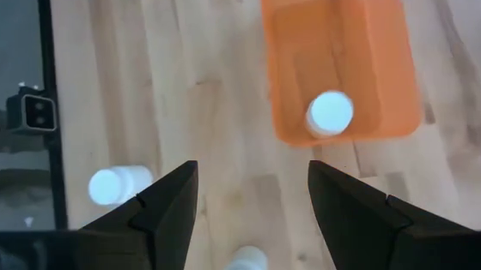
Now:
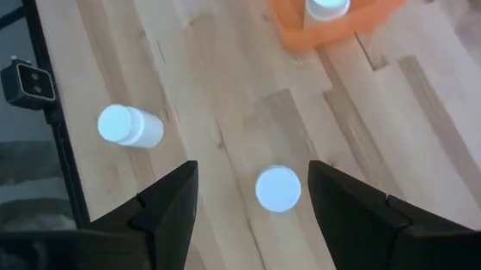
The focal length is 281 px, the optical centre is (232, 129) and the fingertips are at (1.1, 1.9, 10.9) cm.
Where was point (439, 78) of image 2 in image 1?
[420, 197]
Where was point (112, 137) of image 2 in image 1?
[103, 201]
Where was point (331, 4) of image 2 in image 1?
[329, 130]
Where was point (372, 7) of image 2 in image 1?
[371, 133]
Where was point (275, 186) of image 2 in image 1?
out of view
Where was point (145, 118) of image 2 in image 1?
[135, 179]
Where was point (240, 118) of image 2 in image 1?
[227, 192]
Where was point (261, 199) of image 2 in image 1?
out of view
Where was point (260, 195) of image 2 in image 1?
out of view
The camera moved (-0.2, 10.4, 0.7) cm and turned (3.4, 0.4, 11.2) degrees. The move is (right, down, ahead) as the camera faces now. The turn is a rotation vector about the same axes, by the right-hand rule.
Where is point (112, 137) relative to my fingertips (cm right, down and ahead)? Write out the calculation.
Same point in image 1: (103, 201)
Lens distortion: small
Corrected for the turn = (103, 201) rotated by (-3.4, -0.4, -11.2) degrees = (117, 244)
Shift in y = 244 - 137 = 107 px
Pixels from centre = 244 - 129 = 115 px
Depth = (focal length * move down - pixels from centre * move ahead) / shift = (281 * 10.4 - 115 * 0.7) / 107 = (2922.4 - 80.5) / 107 = 2841.9 / 107 = 26.6 cm
Right of the camera ~ -11.5 cm
Down from the camera ~ 0.7 cm
Offset = (right, down, depth) - fingertips = (-11.5, 0.7, 26.6) - (1.1, 1.9, 10.9) = (-12.6, -1.2, 15.7) cm
Between the fingers? no
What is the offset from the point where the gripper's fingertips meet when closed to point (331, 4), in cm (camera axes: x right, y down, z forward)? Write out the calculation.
Same point in image 1: (329, 130)
Lens distortion: small
Corrected for the turn = (329, 130) rotated by (-3.4, -0.4, -11.2) degrees = (327, 128)
Shift in y = 128 - 4 = 124 px
Pixels from centre = 128 - 129 = -1 px
Depth = (focal length * move down - pixels from centre * move ahead) / shift = (281 * 10.4 - (-1) * 0.7) / 124 = (2922.4 - (-0.7)) / 124 = 2923.1 / 124 = 23.6 cm
Right of the camera ~ 8.4 cm
Down from the camera ~ -10.6 cm
Offset = (right, down, depth) - fingertips = (8.4, -10.6, 23.6) - (1.1, 1.9, 10.9) = (7.3, -12.5, 12.7) cm
Between the fingers? no
